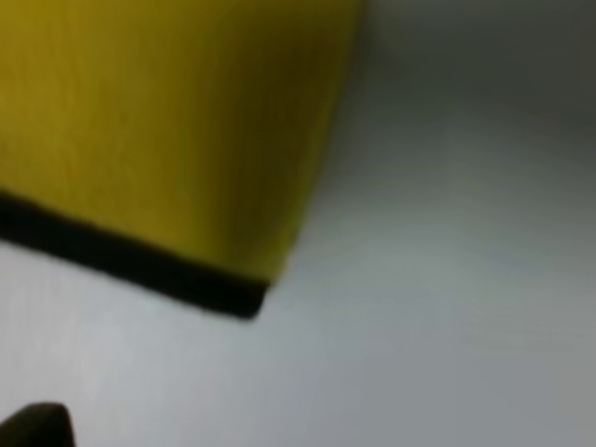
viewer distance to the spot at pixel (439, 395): 18 centimetres
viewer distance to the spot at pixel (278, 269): 17 centimetres
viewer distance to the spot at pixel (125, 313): 18 centimetres
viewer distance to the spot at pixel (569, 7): 16 centimetres
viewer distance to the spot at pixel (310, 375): 18 centimetres
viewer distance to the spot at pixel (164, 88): 16 centimetres
